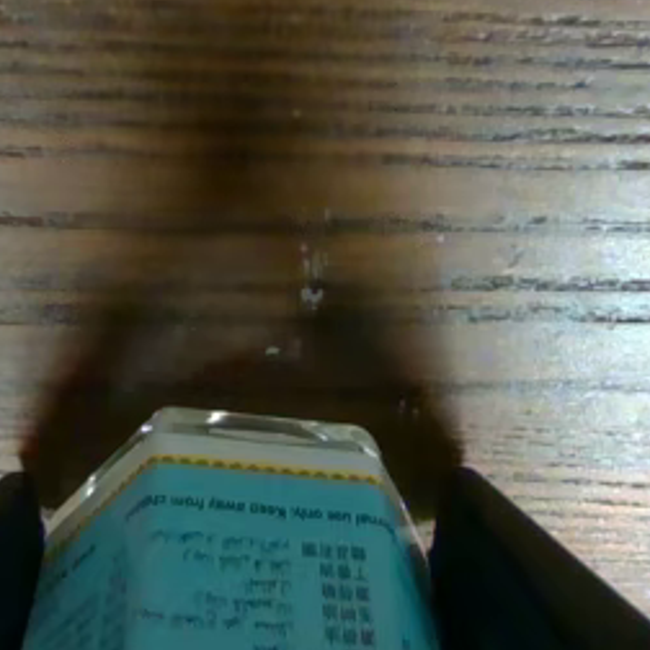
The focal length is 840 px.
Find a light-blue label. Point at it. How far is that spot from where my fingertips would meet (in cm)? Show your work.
Where the fingertips would meet: at (239, 515), depth: about 9.5 cm
Light-blue label: at (230, 576), depth: about 7.2 cm
Ahead = object depth - fingertip depth = 7.2 - 9.5 = -2.3 cm
Right of the fingertips: about -0.1 cm
Down from the fingertips: about -0.3 cm
Distance = sqrt(ahead^2 + right^2 + down^2) = sqrt((-2.3)^2 + (-0.1)^2 + (-0.3)^2) = 2.3 cm
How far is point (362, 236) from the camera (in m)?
0.079
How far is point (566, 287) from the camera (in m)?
0.082
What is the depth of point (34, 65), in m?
0.071
